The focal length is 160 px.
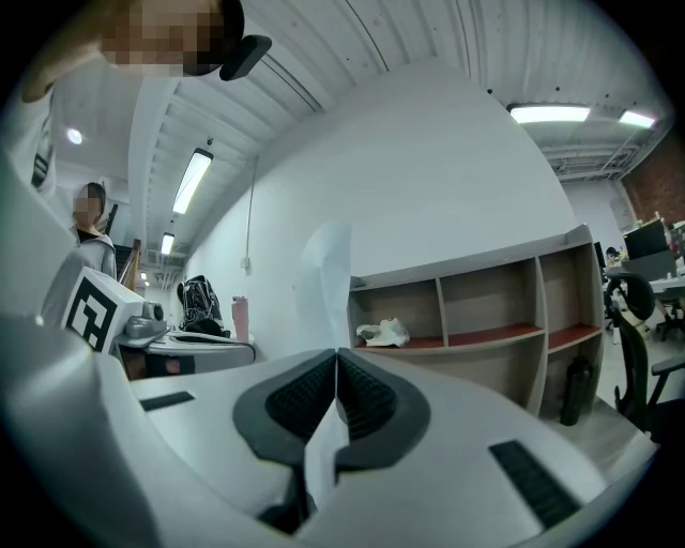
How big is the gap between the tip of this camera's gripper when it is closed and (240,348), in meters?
0.104

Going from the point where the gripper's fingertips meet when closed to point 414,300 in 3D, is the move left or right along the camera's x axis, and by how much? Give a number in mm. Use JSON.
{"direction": "right", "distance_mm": 294}

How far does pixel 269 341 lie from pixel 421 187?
1.313 metres

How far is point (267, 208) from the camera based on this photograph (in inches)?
49.04

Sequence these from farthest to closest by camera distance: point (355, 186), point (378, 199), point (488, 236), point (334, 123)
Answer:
point (334, 123) → point (355, 186) → point (378, 199) → point (488, 236)

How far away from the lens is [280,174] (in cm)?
120.1

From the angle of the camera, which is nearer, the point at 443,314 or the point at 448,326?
the point at 443,314

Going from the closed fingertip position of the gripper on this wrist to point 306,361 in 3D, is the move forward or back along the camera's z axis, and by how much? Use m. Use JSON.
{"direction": "back", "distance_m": 0.020}

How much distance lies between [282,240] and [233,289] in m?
0.857

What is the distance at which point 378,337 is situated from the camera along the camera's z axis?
53.0 centimetres

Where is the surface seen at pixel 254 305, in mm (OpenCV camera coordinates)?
(-701, 274, 1207)

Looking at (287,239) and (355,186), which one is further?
(287,239)

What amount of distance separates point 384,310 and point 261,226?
117.6 cm

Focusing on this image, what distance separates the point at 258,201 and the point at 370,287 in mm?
1366

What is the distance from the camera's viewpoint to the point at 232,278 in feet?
4.855

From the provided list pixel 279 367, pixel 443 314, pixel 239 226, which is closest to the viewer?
pixel 279 367

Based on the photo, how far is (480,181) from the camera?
479mm

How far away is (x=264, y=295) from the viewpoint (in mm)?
1130

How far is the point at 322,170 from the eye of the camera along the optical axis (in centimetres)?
93.6

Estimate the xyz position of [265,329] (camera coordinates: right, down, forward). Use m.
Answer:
(-0.552, 0.424, 1.099)

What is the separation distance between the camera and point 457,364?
46.8 centimetres

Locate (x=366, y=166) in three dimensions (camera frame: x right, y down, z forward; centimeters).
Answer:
(13.8, -56.2, 76.7)

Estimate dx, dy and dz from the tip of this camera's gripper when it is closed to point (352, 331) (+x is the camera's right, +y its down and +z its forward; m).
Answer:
(0.051, 0.165, 0.464)

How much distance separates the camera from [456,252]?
52.5 cm

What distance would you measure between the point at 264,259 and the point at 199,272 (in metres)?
2.321

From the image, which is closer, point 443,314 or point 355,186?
point 443,314

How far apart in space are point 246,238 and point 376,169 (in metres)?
1.265
